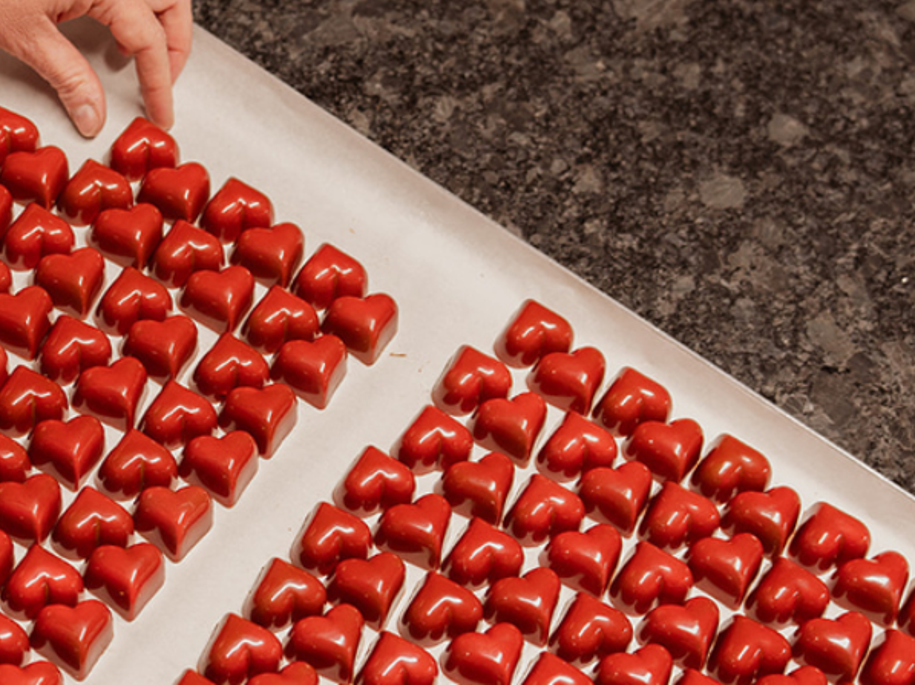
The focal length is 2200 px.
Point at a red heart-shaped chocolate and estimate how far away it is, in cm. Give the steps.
Position in the image: (483, 557)
Edge pixels: (442, 567), (520, 546)
Span in pixels = sqrt((520 - 442)^2 + (567 - 546)^2) = 81 px
Real span: about 3.1 cm
Depth = focal length * real span / span in pixels = 2200 * 3.1 / 81 = 84.2 cm
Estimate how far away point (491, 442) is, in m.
0.871
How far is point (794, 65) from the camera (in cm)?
96.2
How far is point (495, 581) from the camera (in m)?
0.845
